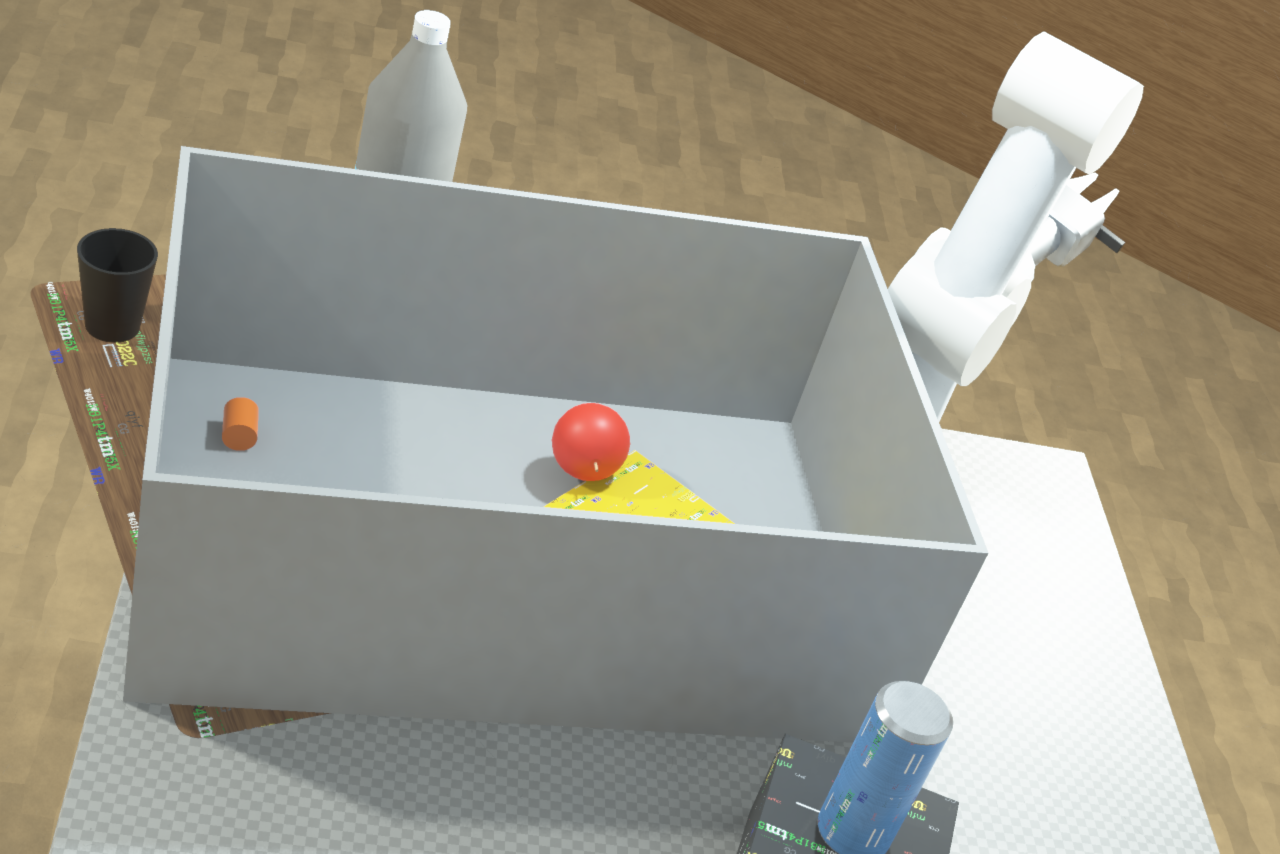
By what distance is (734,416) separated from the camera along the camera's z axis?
67.67 inches

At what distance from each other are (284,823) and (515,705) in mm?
198

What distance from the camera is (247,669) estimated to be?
129.0 centimetres

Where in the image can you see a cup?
(115, 281)

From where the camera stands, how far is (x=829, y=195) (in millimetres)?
3964

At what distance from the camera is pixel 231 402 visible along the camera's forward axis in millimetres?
1523

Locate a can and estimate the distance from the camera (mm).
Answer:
[885,769], 1163 mm

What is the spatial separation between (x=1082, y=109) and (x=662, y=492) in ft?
1.586

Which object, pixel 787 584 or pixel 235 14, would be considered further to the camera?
pixel 235 14

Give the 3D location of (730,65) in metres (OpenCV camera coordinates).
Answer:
(0.219, -0.873, 4.321)

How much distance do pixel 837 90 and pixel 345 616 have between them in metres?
3.221

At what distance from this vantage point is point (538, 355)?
5.374 feet

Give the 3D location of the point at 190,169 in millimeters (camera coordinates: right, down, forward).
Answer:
(-368, -211, 1462)

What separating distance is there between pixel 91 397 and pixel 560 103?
8.433 ft

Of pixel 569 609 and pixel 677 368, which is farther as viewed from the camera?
pixel 677 368

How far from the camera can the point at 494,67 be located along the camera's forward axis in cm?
403.7

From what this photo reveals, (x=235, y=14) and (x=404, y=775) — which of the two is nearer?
(x=404, y=775)

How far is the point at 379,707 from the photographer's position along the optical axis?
133.6cm

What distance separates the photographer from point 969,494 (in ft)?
5.650
